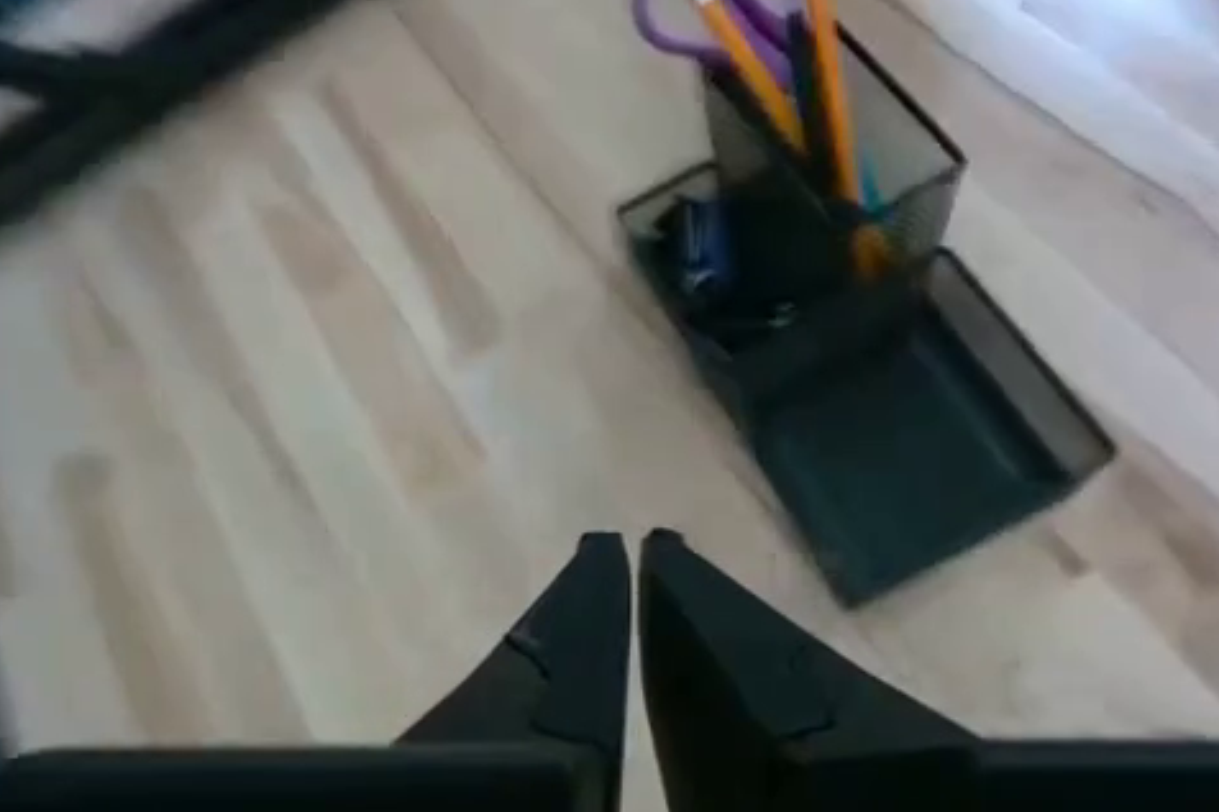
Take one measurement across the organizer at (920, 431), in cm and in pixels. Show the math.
Physical span ≈ 21.2 cm
Edge pixels: (720, 75), (988, 533)
Apparent span = √((988 - 720)² + (533 - 75)²) = 531 px
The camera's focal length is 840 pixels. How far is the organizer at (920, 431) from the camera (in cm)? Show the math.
Distance = focal length · physical span / apparent span = 840 · 21.2 / 531 = 33.5 cm
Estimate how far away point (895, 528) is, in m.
0.34
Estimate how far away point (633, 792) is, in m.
0.33
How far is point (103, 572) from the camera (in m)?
0.42
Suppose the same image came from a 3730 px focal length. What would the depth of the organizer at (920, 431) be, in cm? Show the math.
Distance = focal length · physical span / apparent span = 3730 · 21.2 / 531 = 148.9 cm
